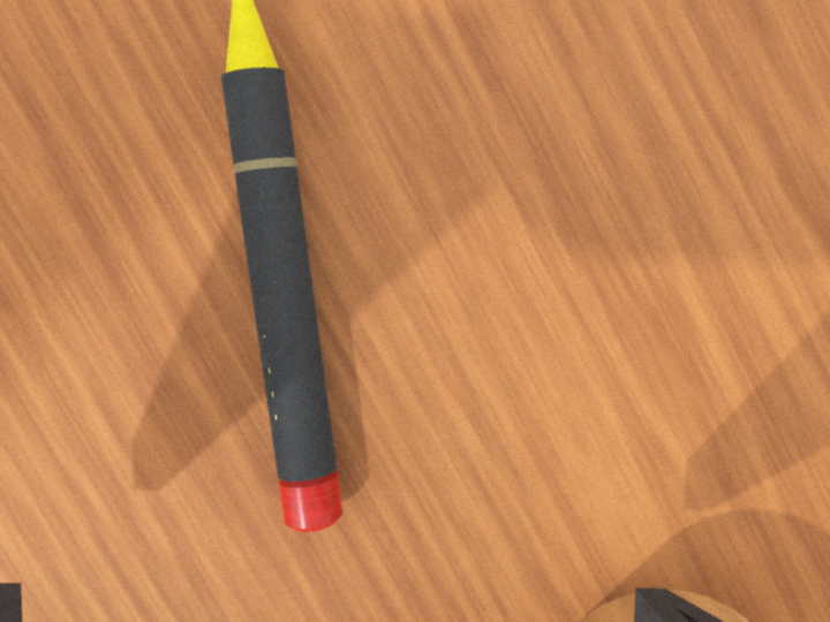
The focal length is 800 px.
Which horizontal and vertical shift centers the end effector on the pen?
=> Left 0.8 cm, up 4.8 cm.
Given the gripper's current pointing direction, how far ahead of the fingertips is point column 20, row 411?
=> 2.1 cm.
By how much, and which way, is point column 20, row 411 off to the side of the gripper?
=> Left 5.3 cm.
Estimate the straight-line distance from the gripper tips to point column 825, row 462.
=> 8.3 cm.
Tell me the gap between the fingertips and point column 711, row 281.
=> 7.7 cm.
